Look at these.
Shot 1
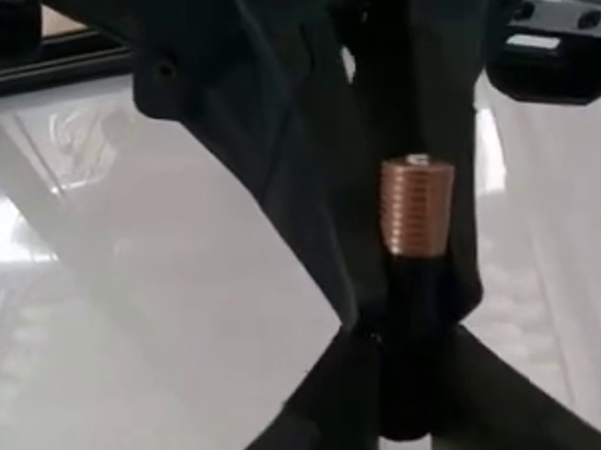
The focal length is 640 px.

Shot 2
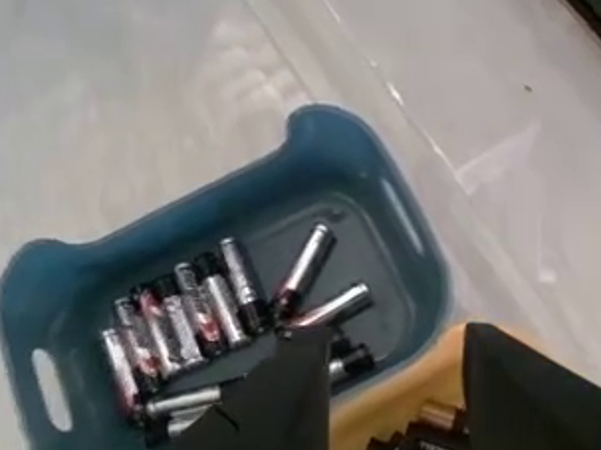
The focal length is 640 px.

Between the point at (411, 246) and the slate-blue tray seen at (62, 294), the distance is 14.7 centimeters.
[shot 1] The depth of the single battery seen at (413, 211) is 9.1 centimeters.
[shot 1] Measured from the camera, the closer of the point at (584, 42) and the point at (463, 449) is the point at (463, 449).
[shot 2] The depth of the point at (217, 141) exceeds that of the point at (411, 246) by 7.2 centimeters.
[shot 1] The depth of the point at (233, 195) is 47.2 centimeters.
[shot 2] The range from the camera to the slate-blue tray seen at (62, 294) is 27.3 centimeters.
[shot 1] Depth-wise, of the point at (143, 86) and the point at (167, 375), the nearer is the point at (143, 86).
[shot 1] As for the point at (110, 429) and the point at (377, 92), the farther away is the point at (110, 429).
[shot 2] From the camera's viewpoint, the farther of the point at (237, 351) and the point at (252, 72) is the point at (252, 72).
